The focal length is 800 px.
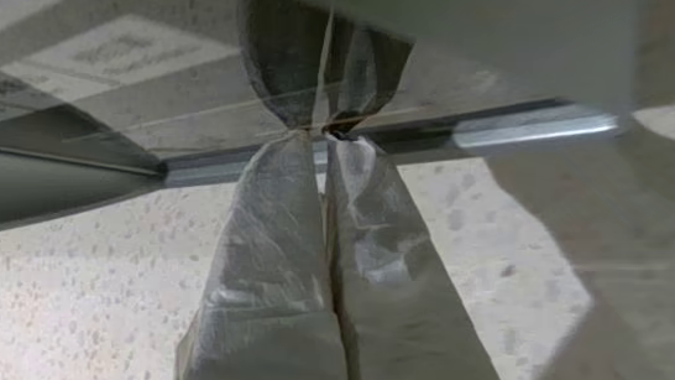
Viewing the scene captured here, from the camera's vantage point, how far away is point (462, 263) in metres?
0.160

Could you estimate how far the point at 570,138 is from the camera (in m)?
0.147

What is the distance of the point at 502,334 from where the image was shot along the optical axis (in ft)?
0.504

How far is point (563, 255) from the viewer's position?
5.81 inches

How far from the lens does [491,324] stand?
6.10 inches

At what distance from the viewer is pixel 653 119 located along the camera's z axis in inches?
5.46

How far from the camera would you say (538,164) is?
0.152m

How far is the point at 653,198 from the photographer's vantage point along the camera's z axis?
138 millimetres

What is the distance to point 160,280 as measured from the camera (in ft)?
0.732
